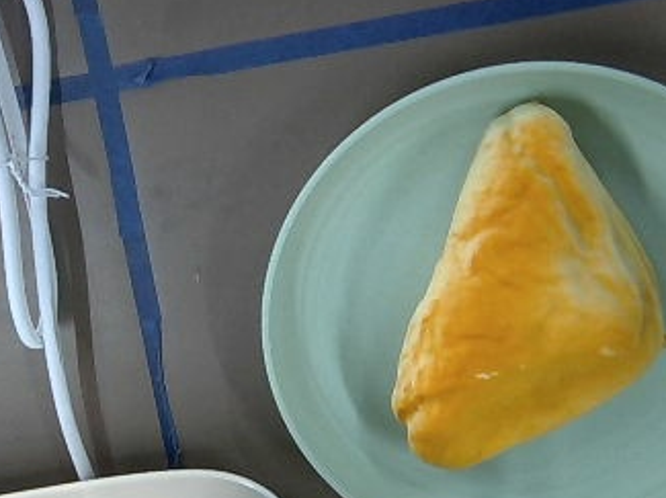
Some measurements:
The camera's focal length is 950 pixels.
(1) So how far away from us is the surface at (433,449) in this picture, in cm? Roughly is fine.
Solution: 37 centimetres
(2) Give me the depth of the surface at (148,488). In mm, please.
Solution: 387 millimetres
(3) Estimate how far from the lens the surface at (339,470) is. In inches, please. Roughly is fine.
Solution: 15 inches
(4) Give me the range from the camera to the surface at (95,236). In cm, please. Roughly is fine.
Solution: 39 centimetres
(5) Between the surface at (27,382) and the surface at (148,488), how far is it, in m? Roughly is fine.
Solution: 0.07 metres
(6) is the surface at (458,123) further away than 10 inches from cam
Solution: yes
